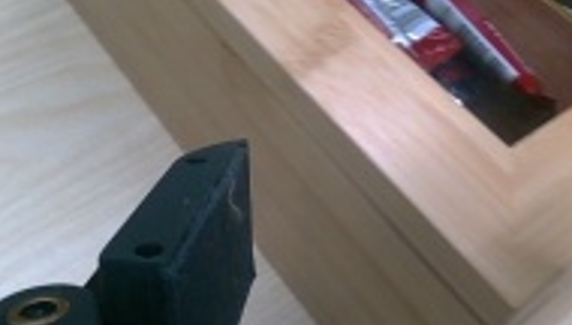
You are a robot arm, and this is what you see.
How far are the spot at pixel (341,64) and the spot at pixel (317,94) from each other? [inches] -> 0.4 in
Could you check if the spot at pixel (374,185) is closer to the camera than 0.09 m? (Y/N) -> N
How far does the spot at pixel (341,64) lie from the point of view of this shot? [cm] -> 13.3 cm
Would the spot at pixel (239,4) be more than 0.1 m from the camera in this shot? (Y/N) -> Y
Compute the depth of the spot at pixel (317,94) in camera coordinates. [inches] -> 5.0 in
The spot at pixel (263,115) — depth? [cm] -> 15.3 cm
